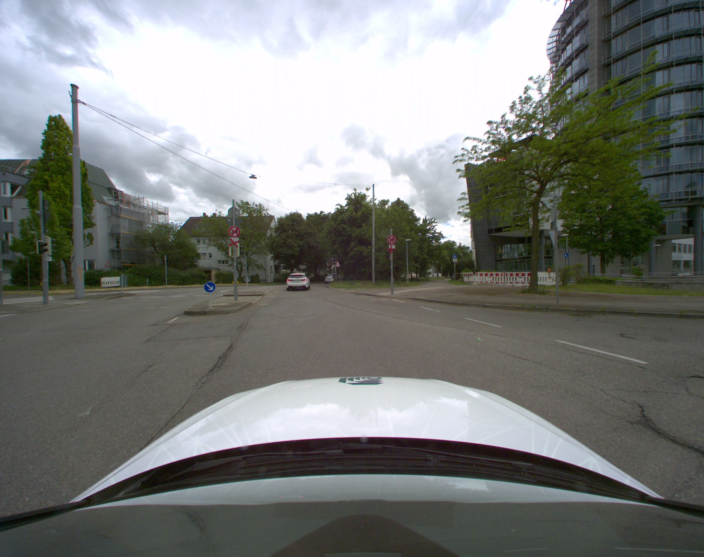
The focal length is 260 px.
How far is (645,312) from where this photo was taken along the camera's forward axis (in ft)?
29.1

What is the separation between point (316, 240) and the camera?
1749 inches

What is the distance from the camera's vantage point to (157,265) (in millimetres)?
37516

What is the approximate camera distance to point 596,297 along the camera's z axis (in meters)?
12.0

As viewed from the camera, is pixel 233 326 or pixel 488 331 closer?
pixel 488 331

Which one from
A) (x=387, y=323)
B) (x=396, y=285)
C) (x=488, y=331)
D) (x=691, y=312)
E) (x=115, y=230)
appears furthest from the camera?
(x=115, y=230)

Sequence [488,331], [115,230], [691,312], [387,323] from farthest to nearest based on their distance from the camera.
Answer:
[115,230], [691,312], [387,323], [488,331]

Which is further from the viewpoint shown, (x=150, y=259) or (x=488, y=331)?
(x=150, y=259)

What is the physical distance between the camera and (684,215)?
3929cm

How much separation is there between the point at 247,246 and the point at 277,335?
42.1 metres

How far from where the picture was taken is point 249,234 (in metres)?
43.0

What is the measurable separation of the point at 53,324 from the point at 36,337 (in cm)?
209

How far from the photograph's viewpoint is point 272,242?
39.9 meters

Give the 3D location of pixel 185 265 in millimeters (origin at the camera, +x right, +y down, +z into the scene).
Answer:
(-23240, -1508, 35709)

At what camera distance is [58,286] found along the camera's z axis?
2582 centimetres

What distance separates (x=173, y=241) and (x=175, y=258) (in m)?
2.21

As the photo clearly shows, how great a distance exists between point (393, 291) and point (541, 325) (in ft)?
36.2

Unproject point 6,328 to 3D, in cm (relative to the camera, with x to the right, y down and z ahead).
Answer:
(-1014, 147, 763)

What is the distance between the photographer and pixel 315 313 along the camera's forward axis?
31.8 ft

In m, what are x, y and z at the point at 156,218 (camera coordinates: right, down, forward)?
(-28.62, -8.22, 37.70)

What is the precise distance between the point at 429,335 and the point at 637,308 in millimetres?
8534

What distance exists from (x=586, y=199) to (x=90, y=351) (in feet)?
68.1

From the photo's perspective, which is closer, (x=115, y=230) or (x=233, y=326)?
(x=233, y=326)
